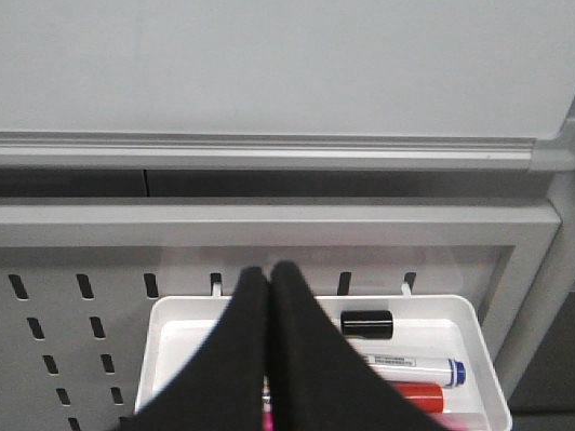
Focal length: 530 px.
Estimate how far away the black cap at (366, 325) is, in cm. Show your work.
Actual size ≈ 1.8 cm
Opposite edges: (366, 310), (366, 338)
Size in pixels = 338 - 310 = 28 px
Distance = focal length · actual size / size in pixels = 530 · 1.8 / 28 = 34.1 cm
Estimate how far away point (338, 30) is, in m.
0.239
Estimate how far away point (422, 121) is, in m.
0.271
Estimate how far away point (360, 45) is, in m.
0.244
